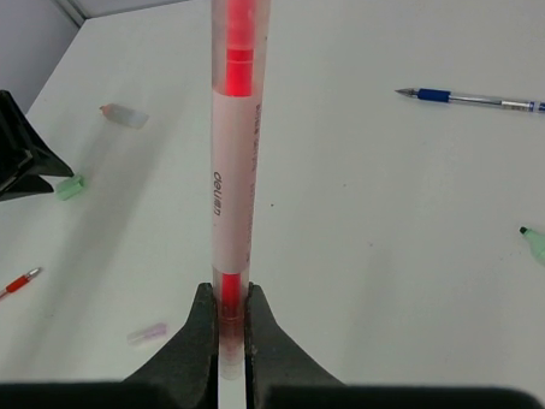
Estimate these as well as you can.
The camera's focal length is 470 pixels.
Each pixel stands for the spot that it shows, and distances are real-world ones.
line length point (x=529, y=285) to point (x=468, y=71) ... 9 inches.
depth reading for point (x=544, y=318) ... 13 inches.
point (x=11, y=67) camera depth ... 32 inches.
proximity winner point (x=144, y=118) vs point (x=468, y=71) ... Point (x=468, y=71).
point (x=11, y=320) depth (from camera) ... 21 inches.
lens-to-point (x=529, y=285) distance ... 14 inches.
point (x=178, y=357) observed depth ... 3 inches.
